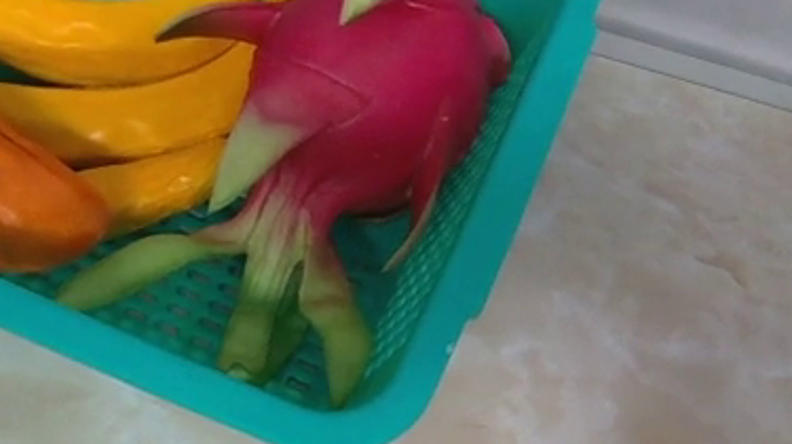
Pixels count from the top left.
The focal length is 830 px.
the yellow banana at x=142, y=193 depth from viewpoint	13.5 inches.
